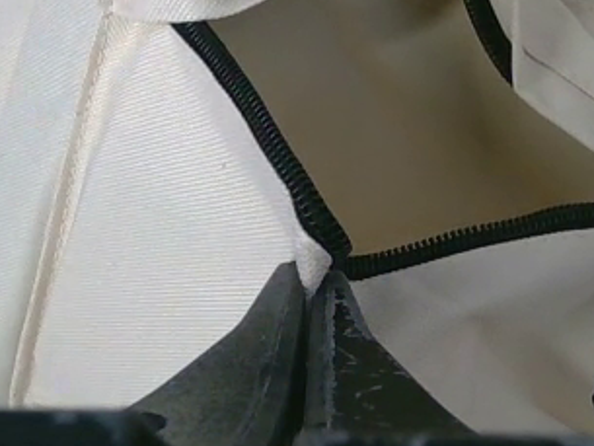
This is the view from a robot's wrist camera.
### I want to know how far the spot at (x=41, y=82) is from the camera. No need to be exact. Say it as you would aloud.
Twenty centimetres.

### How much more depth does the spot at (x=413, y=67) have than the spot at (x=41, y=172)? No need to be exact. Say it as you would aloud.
Three centimetres.

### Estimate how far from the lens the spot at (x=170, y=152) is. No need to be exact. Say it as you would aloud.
Eighteen centimetres.

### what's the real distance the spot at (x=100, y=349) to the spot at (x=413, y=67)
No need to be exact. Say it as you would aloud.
Twelve centimetres.

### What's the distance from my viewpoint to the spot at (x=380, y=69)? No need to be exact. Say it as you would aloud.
Twenty-three centimetres.

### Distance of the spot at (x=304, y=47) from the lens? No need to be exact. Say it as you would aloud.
Twenty-one centimetres.

